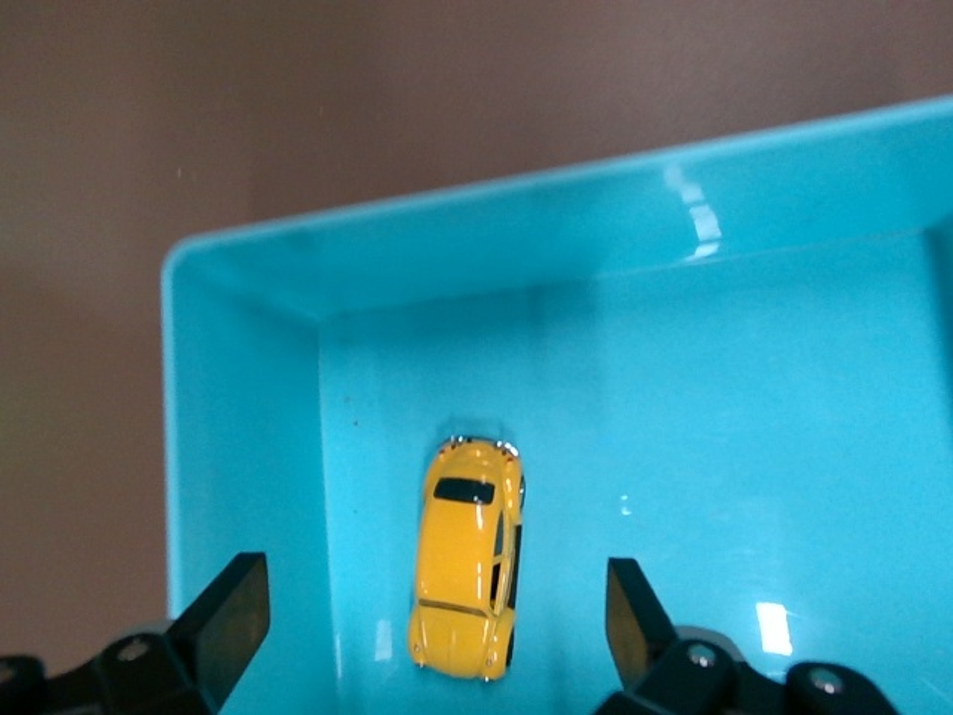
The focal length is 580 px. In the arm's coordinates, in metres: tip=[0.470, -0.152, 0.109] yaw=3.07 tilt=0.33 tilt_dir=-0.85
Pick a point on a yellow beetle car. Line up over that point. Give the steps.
Yellow beetle car: at (474, 487)
Where the gripper would land: (506, 516)
Error right in the picture ≈ -0.014 m
Error up in the picture ≈ 0.012 m
Picture right, in the arm's axes = (cos(yaw), sin(yaw)) = (cos(3.07), sin(3.07)) = (-0.997, 0.072)
Picture up, in the arm's axes = (-sin(yaw), cos(yaw)) = (-0.072, -0.997)
Move = error right × picture right + error up × picture up = -0.014 × (-0.997, 0.072) + 0.012 × (-0.072, -0.997) = (0.013, -0.013) m
Target = tip + move = (0.470, -0.152) + (0.013, -0.013) = (0.483, -0.165) m
Distance to move = √(0.013² + (-0.013)²) = 0.018 m
Lined up already (within 0.02 m)? 0.018 < 0.02, so yes
